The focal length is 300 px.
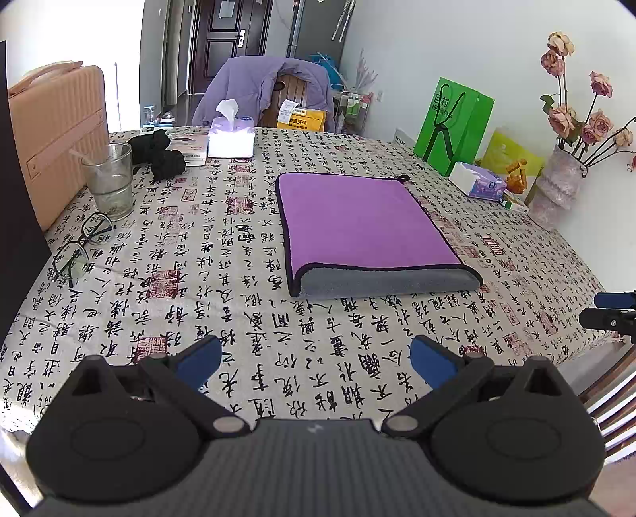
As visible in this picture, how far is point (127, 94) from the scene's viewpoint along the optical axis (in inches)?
81.22

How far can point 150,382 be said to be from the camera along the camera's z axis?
0.248 ft

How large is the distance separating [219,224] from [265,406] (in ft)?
0.937

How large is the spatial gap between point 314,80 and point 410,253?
96.0 centimetres

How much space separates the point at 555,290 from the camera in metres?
0.480

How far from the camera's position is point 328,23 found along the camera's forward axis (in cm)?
239.4

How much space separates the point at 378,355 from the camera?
31.9cm

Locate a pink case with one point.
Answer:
(56,135)

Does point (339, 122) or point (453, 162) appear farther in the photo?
point (339, 122)

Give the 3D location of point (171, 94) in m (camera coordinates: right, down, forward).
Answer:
(-2.030, -2.415, 3.338)

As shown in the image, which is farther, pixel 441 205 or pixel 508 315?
pixel 441 205

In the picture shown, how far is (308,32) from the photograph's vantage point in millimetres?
2445

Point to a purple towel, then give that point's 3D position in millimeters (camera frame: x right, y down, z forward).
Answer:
[362,223], at (80, -71, 499)

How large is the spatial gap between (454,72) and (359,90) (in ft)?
4.413

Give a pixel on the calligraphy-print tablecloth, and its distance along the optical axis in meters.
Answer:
[239,310], 0.330 meters

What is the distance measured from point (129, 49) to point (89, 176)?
2.667 meters

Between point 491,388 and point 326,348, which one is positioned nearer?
point 491,388

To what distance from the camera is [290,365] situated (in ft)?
0.960

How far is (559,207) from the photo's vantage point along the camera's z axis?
641mm

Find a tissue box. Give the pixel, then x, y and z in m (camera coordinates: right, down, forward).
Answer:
(231,137), at (-0.180, -0.274, 0.584)

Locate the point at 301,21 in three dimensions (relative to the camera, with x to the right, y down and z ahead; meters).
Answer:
(-0.142, -2.550, 2.341)

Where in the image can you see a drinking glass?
[109,181]

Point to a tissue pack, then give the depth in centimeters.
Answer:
[481,181], 66.9 centimeters
